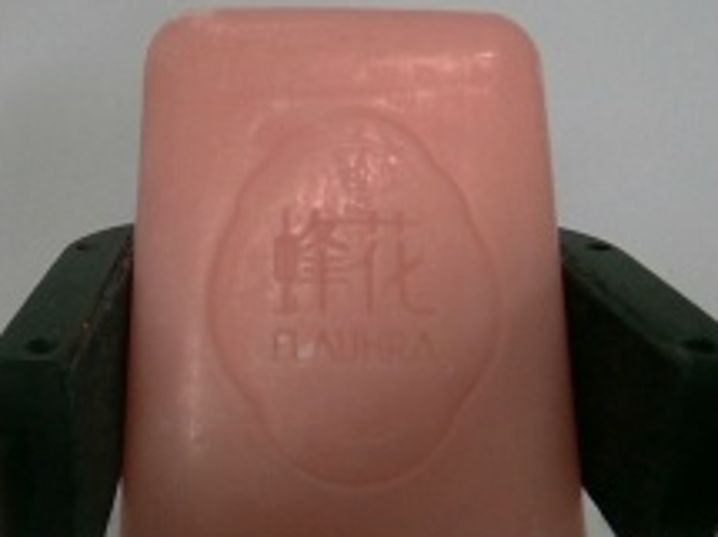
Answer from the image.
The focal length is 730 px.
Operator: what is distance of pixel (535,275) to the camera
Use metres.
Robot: 0.085m
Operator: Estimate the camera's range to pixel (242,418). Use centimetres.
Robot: 7.7cm
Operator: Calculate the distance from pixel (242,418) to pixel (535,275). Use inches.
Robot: 1.4in
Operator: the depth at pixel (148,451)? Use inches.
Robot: 3.0in
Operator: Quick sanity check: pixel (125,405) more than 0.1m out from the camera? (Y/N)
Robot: N
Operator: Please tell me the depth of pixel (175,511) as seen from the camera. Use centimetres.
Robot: 7.6cm
